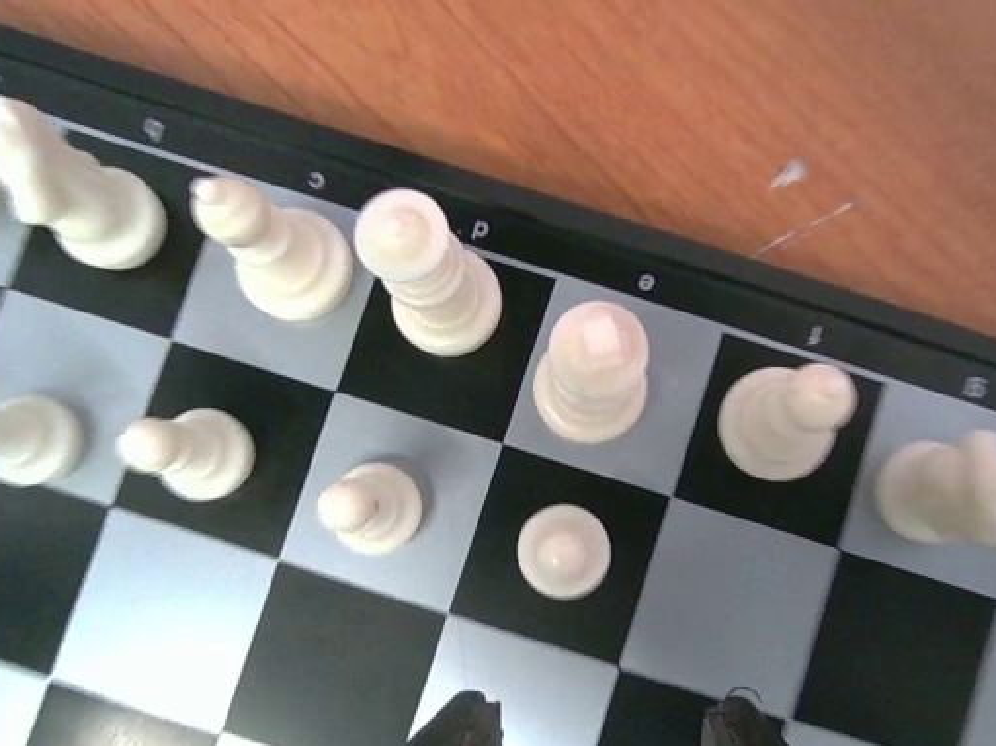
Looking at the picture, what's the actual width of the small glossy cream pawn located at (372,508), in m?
0.016m

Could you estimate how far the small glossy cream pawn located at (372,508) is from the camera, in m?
0.116m

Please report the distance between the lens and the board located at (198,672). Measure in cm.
13.3cm

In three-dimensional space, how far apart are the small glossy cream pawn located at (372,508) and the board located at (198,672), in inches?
2.0in

